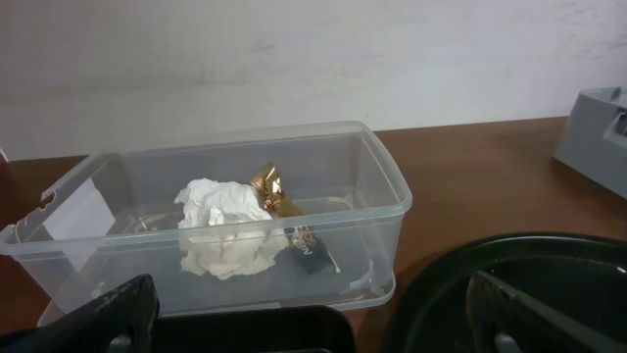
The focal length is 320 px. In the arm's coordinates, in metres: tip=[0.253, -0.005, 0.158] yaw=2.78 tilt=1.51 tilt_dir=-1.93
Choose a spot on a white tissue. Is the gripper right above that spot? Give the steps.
White tissue: at (229, 255)
Where the gripper would land: below the image
Offset right in the image ≈ -0.071 m
Offset up in the image ≈ 0.119 m
Image right, in the arm's axes = (cos(yaw), sin(yaw)) = (cos(2.78), sin(2.78)) = (-0.935, 0.354)
Image up, in the arm's axes = (-sin(yaw), cos(yaw)) = (-0.354, -0.935)
Move = offset right × image right + offset up × image up = -0.071 × (-0.935, 0.354) + 0.119 × (-0.354, -0.935) = (0.024, -0.136) m
New position = tip + move = (0.253, -0.005) + (0.024, -0.136) = (0.277, -0.141) m
Distance to move = √(0.024² + (-0.136)²) = 0.138 m
Lined up (within 0.02 m)? 0.138 ≥ 0.02, so no
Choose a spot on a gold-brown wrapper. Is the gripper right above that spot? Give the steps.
Gold-brown wrapper: at (310, 251)
Where the gripper would land: below the image
Offset right in the image ≈ -0.008 m
Offset up in the image ≈ 0.124 m
Image right, in the arm's axes = (cos(yaw), sin(yaw)) = (cos(2.78), sin(2.78)) = (-0.935, 0.354)
Image up, in the arm's axes = (-sin(yaw), cos(yaw)) = (-0.354, -0.935)
Move = offset right × image right + offset up × image up = -0.008 × (-0.935, 0.354) + 0.124 × (-0.354, -0.935) = (-0.036, -0.119) m
New position = tip + move = (0.253, -0.005) + (-0.036, -0.119) = (0.217, -0.124) m
Distance to move = √((-0.036)² + (-0.119)²) = 0.124 m
Lined up (within 0.02 m)? 0.124 ≥ 0.02, so no
